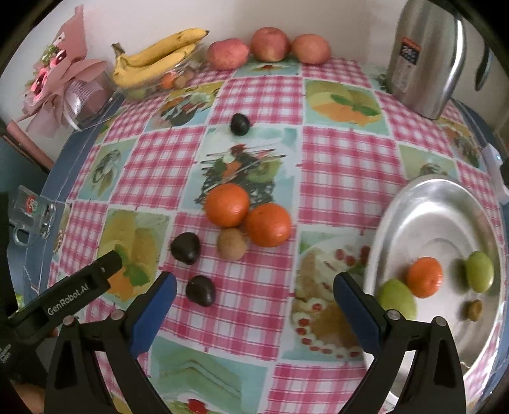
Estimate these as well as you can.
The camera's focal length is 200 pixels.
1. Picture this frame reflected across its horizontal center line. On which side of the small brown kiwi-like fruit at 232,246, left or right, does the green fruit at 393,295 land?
right
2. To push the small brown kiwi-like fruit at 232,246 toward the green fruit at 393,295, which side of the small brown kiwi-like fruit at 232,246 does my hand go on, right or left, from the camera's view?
left
